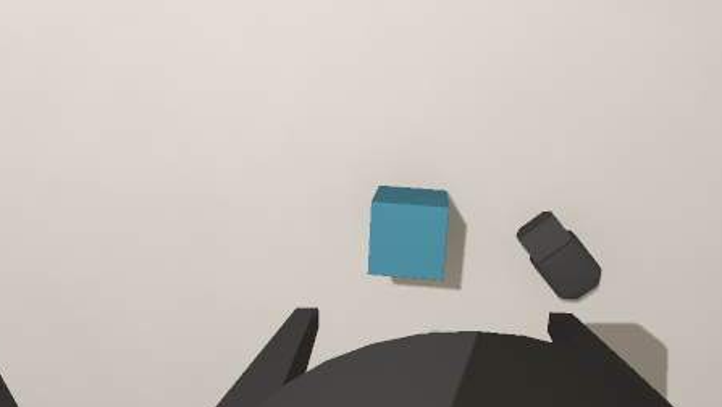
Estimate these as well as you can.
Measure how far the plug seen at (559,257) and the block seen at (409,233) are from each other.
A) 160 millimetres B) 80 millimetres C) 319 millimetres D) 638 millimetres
B
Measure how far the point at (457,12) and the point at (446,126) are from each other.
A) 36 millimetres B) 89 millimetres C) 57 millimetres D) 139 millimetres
C
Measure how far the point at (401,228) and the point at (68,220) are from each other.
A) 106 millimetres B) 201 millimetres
B
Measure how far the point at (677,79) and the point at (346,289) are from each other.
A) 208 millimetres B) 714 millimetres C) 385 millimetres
A
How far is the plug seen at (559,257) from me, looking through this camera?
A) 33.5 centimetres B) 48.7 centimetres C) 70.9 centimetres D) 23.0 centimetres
D
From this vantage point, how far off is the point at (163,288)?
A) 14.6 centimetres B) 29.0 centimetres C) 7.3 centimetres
B
